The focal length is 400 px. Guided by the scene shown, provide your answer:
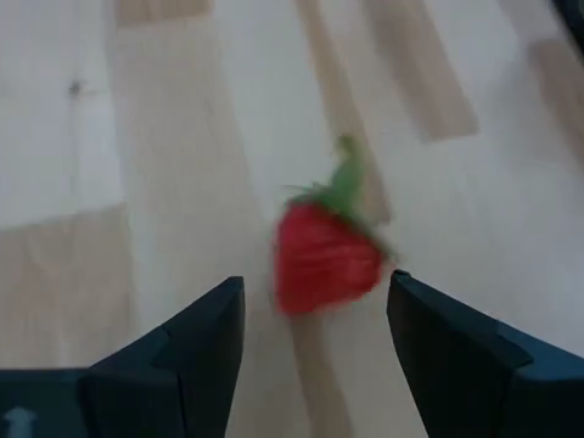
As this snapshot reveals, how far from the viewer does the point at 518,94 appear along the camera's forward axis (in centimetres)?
15.4

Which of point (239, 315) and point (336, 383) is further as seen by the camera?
point (336, 383)

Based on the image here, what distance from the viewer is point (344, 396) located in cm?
11.5

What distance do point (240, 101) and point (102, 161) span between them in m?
0.053

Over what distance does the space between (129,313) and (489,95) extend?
150mm

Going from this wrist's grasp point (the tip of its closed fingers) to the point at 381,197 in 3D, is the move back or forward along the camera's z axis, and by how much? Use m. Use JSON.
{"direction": "forward", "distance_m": 0.027}

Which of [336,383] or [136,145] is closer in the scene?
[336,383]

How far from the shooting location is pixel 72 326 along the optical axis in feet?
0.382

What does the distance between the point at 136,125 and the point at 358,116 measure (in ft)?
0.263

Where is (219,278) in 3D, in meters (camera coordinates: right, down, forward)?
(-0.023, 0.019, 0.124)

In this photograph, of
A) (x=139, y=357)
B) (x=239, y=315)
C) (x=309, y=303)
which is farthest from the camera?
(x=309, y=303)

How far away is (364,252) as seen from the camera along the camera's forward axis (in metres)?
0.113

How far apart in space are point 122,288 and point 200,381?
0.066 m

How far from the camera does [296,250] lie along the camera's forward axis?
0.112 metres

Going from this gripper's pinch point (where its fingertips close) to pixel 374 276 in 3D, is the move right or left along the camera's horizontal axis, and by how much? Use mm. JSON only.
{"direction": "right", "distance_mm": 18}

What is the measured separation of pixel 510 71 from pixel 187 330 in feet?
0.511

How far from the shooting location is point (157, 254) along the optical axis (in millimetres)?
125

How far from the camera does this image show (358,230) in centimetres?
11.8

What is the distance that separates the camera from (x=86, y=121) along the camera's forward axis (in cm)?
13.9

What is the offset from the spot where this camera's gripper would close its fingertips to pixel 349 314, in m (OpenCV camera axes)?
(0.012, 0.009, 0.013)

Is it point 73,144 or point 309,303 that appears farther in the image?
point 73,144

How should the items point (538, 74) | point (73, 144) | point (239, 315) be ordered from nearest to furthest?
point (239, 315) → point (73, 144) → point (538, 74)

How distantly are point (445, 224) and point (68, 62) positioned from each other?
5.93 inches

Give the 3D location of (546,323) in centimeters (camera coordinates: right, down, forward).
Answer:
(8.0, 3.3, 12.6)

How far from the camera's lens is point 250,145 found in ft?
0.458

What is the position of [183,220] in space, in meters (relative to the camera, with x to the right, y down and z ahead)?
(-0.036, 0.001, 0.129)

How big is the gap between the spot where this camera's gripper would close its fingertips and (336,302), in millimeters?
10
